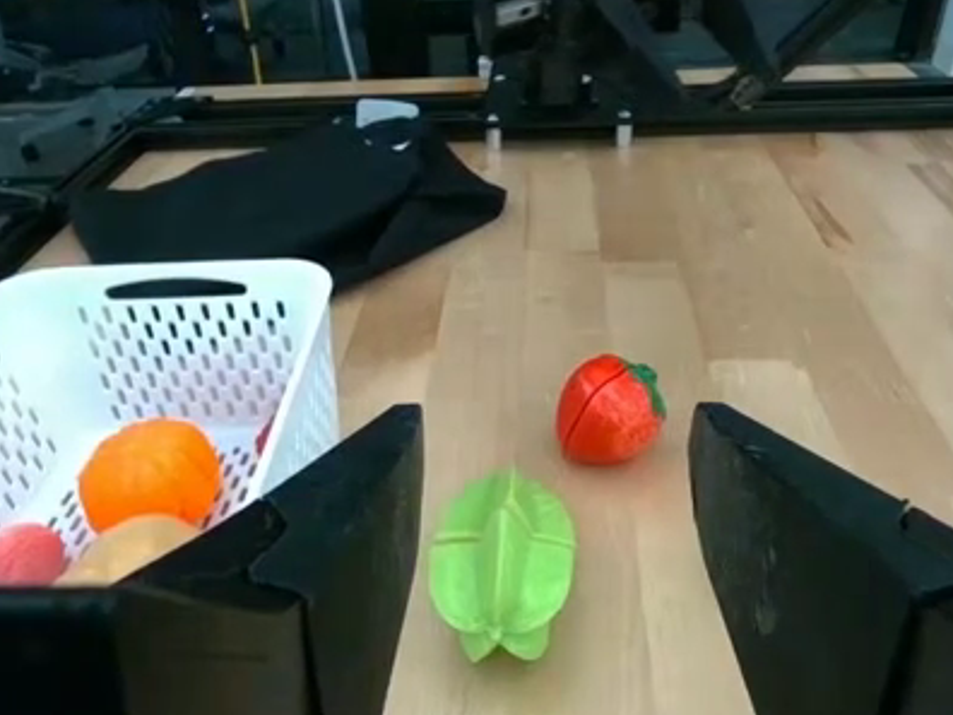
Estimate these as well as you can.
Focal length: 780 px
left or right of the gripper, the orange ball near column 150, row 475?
left

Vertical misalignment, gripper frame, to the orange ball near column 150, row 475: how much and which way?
down 0.106 m

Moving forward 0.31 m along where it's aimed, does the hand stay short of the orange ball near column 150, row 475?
no

